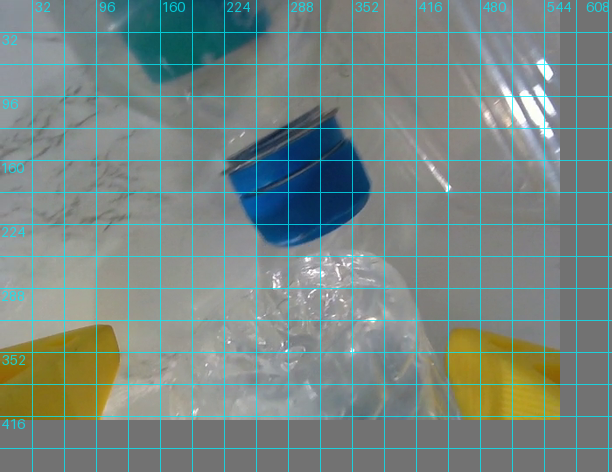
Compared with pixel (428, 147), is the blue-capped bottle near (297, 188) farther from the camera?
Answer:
No.
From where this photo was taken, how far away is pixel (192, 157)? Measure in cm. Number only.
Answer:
10.6
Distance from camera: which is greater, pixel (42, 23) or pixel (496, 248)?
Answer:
pixel (496, 248)
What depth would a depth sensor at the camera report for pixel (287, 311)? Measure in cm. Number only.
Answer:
11.9
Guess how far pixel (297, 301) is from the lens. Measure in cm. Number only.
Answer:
11.9
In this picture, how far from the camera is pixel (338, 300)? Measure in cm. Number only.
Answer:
12.2
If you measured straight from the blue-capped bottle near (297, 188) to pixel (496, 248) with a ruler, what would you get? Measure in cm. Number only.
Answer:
10.5
